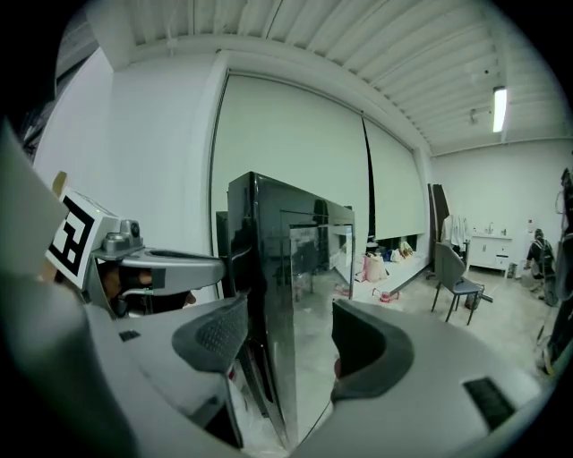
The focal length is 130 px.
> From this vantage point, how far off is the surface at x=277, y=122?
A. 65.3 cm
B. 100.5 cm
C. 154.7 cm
B. 100.5 cm
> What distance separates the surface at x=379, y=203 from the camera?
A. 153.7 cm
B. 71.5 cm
A. 153.7 cm
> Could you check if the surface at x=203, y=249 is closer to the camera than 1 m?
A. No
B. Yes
B. Yes
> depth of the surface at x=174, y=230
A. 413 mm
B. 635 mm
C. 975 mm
B. 635 mm
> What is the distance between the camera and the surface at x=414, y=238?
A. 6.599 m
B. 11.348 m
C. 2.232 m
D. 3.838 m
C. 2.232 m
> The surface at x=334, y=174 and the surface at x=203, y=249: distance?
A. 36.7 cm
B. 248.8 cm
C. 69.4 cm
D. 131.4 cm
D. 131.4 cm
